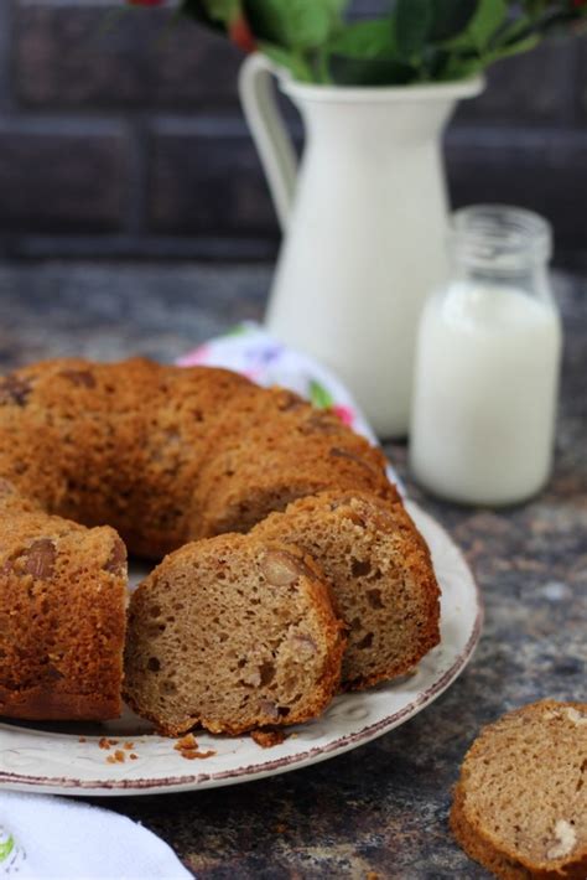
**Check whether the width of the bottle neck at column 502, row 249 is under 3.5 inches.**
yes

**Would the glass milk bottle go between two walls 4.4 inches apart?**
yes

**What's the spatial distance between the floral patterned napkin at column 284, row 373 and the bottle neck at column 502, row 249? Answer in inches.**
Just about 5.2 inches.

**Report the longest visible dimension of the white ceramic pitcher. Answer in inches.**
It's about 7.1 inches long.

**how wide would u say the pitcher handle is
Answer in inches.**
Best guess: 0.7 inches.

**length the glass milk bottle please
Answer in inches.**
around 5.8 inches

